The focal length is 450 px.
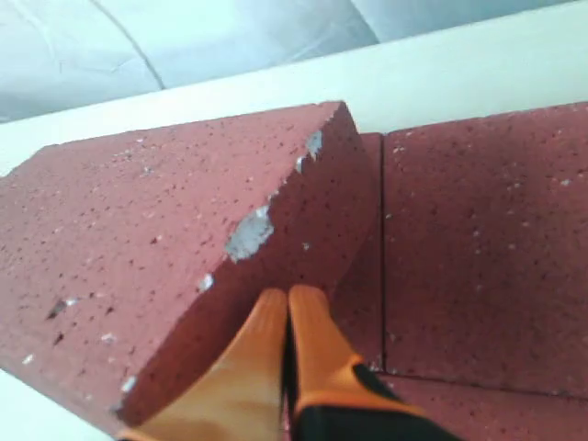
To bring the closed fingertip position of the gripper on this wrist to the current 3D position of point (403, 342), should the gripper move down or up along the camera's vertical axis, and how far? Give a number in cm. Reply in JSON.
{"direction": "down", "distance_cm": 3.1}

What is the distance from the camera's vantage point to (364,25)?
307 mm

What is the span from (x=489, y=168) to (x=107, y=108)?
0.36m

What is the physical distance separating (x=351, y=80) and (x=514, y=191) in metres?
0.14

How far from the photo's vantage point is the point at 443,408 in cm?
18.9

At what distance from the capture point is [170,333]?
0.11 metres

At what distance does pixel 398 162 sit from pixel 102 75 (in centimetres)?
32.5

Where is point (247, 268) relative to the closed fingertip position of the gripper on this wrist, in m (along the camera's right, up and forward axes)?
(-0.012, 0.013, 0.006)

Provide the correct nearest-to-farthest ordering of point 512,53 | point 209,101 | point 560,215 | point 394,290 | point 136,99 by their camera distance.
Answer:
point 560,215
point 394,290
point 512,53
point 209,101
point 136,99

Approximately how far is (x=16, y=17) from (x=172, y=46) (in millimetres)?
142

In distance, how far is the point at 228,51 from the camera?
1.181 feet

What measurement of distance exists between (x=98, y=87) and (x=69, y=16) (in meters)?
0.09

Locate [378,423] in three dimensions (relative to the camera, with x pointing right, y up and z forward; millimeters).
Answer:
(12, -31, 63)

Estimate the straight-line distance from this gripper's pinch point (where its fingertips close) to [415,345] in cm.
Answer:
10.0

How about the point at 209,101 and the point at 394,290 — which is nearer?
the point at 394,290

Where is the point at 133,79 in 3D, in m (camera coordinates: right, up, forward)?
(-0.147, 0.112, 0.421)

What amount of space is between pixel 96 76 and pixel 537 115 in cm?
38.3

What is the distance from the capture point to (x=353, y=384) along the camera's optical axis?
2.92 inches

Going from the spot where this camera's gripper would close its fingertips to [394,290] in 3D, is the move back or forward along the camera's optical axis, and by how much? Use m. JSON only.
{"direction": "forward", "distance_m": 0.087}

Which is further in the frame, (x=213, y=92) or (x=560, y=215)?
(x=213, y=92)

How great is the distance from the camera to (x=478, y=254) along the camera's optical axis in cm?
19.3

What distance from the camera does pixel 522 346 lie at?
0.18 m

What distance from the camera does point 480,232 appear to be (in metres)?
0.19

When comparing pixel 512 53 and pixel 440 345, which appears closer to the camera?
pixel 440 345

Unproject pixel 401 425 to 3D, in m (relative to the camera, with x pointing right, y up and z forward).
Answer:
(0.015, -0.031, 0.062)

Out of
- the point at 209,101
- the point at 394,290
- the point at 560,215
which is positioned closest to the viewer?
the point at 560,215

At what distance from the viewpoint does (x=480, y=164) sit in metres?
0.20
